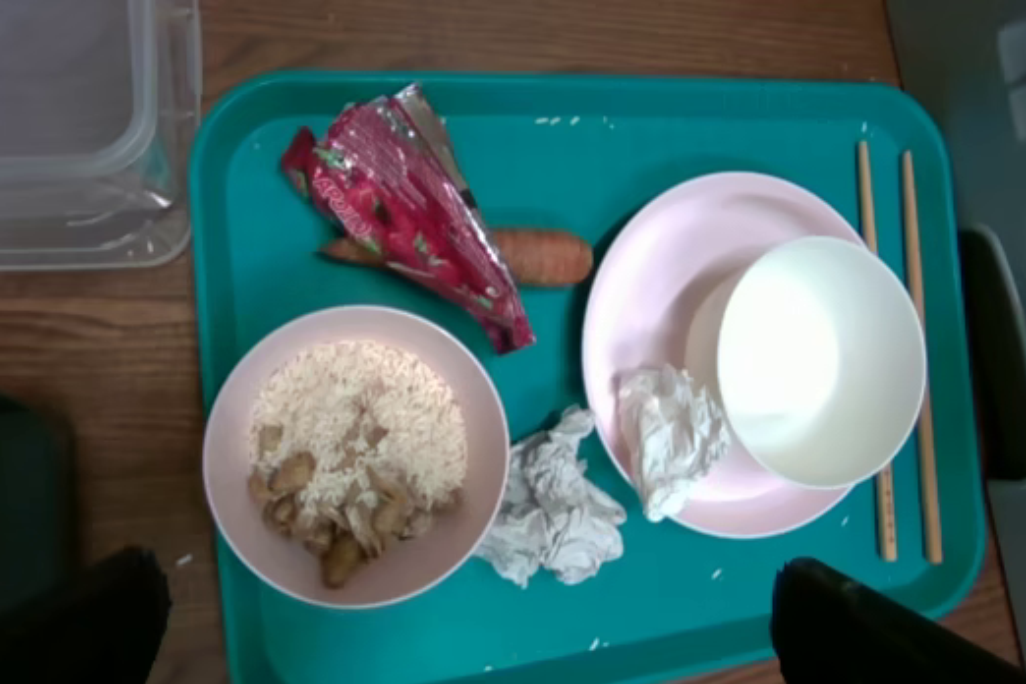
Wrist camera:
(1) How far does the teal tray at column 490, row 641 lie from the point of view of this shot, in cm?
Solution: 30.9
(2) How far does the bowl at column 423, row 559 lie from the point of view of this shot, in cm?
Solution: 27.1
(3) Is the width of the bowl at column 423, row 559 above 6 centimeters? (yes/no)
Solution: yes
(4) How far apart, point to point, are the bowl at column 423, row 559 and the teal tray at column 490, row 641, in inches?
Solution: 2.8
